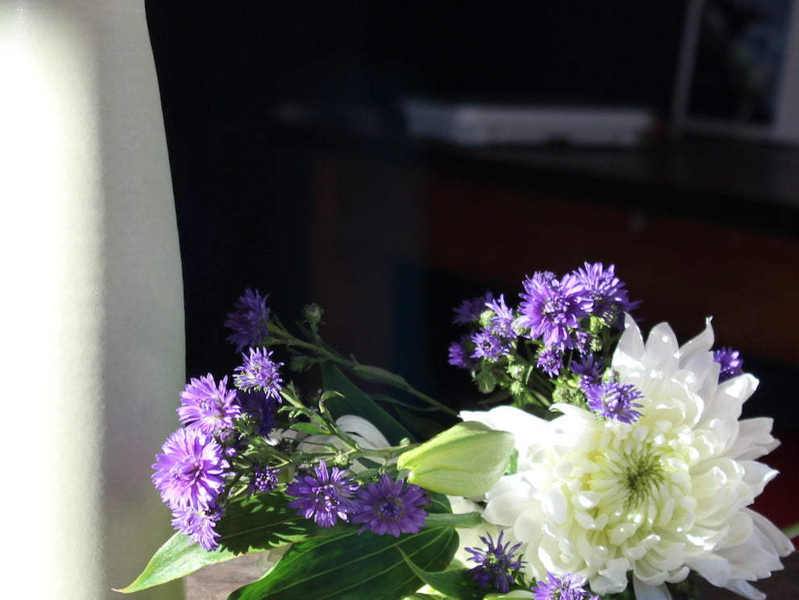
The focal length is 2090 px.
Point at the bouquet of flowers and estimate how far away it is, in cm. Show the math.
Position in the image: (486, 506)
Edge pixels: (155, 470), (790, 543)
Size in the image = sqrt((790 - 155)^2 + (543 - 470)^2) = 639 px
Real size ≈ 23.8 cm
Distance = focal length * real size / size in the image = 2090 * 23.8 / 639 = 77.8 cm
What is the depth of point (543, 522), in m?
0.776
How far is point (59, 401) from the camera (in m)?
0.781
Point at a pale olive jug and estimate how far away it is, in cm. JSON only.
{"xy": [47, 276], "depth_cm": 78.2}
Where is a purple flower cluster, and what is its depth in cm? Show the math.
Position in the image: (261, 456)
Edge pixels: (180, 393), (399, 535)
Size in the image = sqrt((399 - 180)^2 + (535 - 393)^2) = 261 px
Real size ≈ 9.4 cm
Distance = focal length * real size / size in the image = 2090 * 9.4 / 261 = 75.3 cm
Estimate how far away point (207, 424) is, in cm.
74.9
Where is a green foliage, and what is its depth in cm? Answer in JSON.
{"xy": [323, 585], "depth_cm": 78.3}
